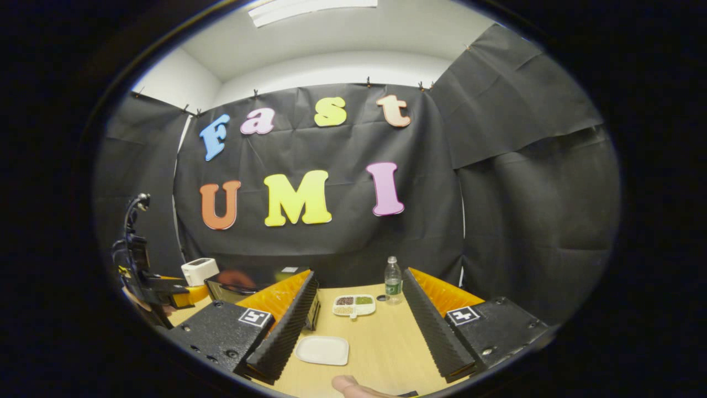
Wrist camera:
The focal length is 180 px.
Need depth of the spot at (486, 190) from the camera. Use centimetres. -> Looks like 65.4 cm.
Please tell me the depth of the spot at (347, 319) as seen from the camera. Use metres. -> It's 0.476 m away.
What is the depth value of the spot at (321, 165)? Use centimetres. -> It's about 89.4 cm away.
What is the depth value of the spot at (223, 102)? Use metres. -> I'd say 0.838 m.
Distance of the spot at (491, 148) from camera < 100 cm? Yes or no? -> yes
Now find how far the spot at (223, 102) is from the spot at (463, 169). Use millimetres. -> My estimate is 1707 mm.
